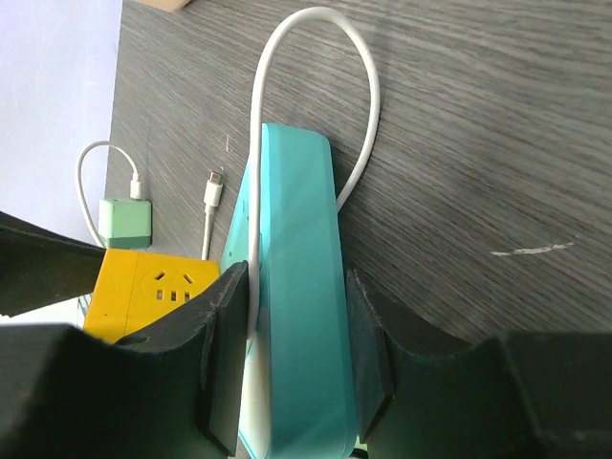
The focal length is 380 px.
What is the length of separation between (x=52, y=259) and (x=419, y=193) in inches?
7.05

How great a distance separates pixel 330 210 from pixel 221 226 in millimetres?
129

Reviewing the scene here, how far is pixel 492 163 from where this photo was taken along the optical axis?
0.125 meters

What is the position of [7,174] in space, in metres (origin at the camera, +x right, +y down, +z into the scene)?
(-0.365, -0.066, 0.450)

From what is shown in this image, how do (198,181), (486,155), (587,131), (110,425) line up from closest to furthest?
1. (110,425)
2. (587,131)
3. (486,155)
4. (198,181)

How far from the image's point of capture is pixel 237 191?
239mm

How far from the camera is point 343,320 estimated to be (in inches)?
5.02

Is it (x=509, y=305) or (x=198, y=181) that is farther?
(x=198, y=181)

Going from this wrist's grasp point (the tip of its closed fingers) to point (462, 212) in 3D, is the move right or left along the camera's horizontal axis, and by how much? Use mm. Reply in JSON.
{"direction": "right", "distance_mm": 58}

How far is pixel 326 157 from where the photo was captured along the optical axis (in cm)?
16.1

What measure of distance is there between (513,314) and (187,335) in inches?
4.14

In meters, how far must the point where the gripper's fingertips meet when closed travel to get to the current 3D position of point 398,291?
0.042

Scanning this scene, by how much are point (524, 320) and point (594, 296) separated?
21 millimetres

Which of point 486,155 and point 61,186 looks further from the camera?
point 61,186

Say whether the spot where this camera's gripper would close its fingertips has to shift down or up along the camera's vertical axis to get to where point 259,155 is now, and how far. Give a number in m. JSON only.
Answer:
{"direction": "up", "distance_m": 0.045}

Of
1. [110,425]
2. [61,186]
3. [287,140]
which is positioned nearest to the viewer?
[110,425]

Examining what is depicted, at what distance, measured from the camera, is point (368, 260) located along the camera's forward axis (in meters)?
0.166

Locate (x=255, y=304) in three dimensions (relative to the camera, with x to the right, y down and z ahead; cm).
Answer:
(-1.8, 2.7, 13.2)

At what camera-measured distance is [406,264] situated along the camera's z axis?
6.00 inches

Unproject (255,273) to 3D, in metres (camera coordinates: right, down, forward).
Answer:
(-0.018, 0.016, 0.133)

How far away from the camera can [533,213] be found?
0.117m

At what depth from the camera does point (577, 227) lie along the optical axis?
0.357ft

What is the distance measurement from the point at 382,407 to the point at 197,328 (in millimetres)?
41

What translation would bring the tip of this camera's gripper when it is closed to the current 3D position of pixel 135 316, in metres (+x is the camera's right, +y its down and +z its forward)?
(-0.078, 0.024, 0.026)

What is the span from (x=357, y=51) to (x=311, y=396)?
13.9 cm

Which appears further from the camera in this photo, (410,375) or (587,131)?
(587,131)

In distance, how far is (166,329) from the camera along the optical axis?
0.082 meters
